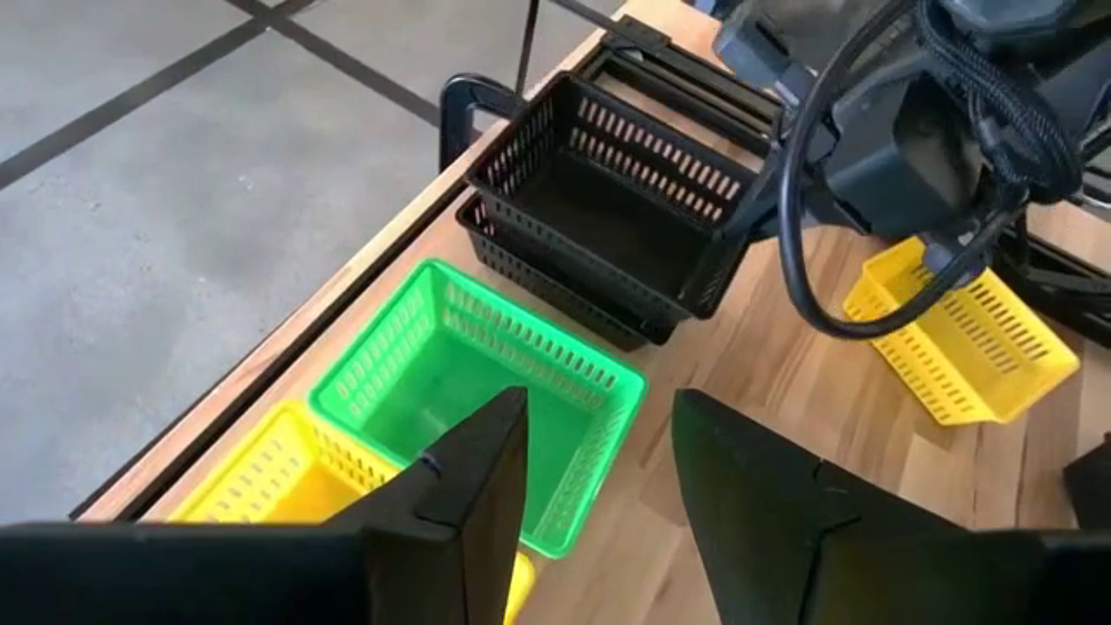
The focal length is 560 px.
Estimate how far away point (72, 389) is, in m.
1.163
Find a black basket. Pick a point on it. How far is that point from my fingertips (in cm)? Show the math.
Where the fingertips would meet: pixel (611, 416), depth ≈ 11.0 cm
Black basket: pixel (615, 323), depth ≈ 41.1 cm
Ahead = object depth − fingertip depth = 41.1 − 11.0 = 30.1 cm
Right of the fingertips ≈ 3.0 cm
Down from the fingertips ≈ -1.5 cm
Straight-line distance = √(ahead² + right² + down²) = √(30.1² + 3.0² + (-1.5)²) = 30.3 cm
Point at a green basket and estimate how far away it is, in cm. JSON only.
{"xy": [453, 344], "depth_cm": 39.0}
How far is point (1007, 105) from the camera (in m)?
0.228
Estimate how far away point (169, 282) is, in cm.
131.0
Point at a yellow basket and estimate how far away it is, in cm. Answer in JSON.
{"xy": [978, 356], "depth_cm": 49.4}
